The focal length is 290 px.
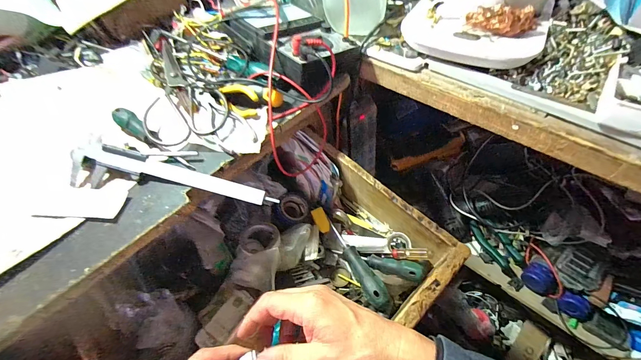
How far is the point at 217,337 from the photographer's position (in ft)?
1.263

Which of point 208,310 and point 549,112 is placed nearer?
point 549,112

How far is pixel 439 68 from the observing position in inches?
14.85

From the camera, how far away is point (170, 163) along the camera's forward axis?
34.1cm

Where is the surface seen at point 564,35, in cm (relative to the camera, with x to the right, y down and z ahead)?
(29.7, -17.7, 35.4)

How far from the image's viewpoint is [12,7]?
456 mm

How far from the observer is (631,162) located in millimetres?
274

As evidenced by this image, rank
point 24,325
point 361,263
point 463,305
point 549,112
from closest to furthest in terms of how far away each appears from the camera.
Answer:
point 24,325
point 549,112
point 361,263
point 463,305

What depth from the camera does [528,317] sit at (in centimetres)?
70.8

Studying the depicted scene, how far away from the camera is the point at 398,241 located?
422mm

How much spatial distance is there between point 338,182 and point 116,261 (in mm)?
295

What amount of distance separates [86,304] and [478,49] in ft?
1.733

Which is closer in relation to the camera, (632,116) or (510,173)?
(632,116)

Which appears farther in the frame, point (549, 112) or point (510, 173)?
point (510, 173)

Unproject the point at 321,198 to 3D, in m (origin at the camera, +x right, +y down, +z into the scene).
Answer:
(0.001, 0.031, 0.490)

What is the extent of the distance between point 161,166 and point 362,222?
295 mm

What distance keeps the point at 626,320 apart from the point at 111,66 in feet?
2.938

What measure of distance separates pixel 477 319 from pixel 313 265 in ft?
1.670

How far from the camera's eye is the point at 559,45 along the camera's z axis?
13.59 inches

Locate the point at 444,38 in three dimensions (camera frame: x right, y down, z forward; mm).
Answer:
(155, -178, 365)

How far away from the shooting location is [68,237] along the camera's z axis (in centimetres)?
29.5

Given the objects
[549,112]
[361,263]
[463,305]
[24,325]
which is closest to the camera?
[24,325]

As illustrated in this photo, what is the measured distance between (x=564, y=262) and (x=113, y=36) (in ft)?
2.911
